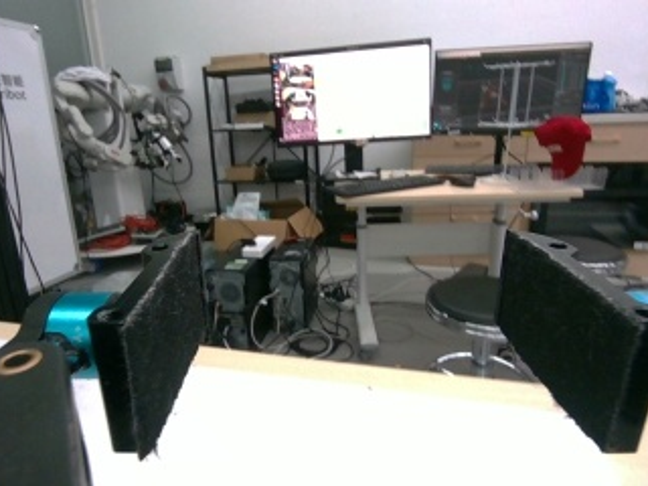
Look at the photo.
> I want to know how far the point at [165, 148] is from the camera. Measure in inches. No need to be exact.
117in from the camera.
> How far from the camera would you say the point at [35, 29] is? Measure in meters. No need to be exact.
It's about 2.10m away.
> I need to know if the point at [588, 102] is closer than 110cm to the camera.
no
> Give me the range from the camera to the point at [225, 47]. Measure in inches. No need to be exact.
It's 127in away.
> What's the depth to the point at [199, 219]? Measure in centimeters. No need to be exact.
I'd say 338cm.
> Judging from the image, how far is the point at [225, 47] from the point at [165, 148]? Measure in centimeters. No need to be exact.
Looks like 91cm.
